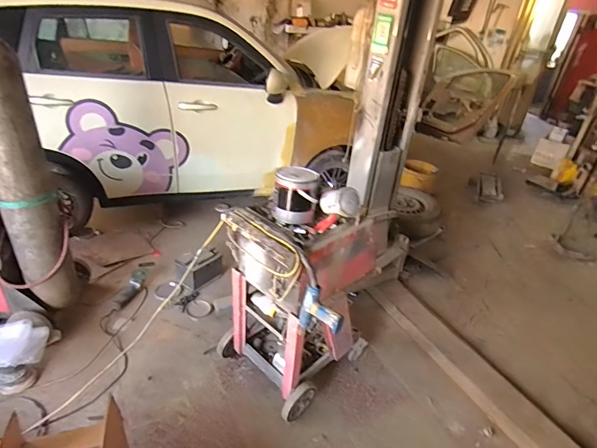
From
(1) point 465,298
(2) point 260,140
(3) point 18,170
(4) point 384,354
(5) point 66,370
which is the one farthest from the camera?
(2) point 260,140

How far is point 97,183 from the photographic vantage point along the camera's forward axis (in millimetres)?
2591

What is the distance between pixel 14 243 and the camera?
176.0 centimetres

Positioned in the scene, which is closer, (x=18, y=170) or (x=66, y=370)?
(x=18, y=170)

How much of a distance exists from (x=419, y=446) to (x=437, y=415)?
18.0cm

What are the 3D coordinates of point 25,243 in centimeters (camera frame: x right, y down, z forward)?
(-123.3, 8.9, 177.2)

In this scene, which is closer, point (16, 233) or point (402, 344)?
point (16, 233)

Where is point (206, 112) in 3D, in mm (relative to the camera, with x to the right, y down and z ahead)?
(-600, -723, 2553)

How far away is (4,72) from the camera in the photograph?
1.404 meters

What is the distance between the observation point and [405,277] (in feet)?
8.423

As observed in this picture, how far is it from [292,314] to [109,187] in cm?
178.1

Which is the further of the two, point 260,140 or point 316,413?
point 260,140

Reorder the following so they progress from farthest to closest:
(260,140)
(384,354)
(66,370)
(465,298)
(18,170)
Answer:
(260,140), (465,298), (384,354), (66,370), (18,170)

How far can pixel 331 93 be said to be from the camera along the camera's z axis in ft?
9.200

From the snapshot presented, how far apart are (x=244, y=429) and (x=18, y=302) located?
3.963 feet

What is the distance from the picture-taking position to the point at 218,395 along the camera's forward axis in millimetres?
1785

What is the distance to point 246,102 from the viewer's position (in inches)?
103.69

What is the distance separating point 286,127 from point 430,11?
1.169 metres

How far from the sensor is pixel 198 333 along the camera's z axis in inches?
78.83

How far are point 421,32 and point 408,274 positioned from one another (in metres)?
1.444

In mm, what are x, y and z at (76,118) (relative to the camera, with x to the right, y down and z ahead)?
(-1281, -612, 2268)

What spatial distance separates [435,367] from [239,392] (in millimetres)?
1014

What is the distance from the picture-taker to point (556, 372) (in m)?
2.037
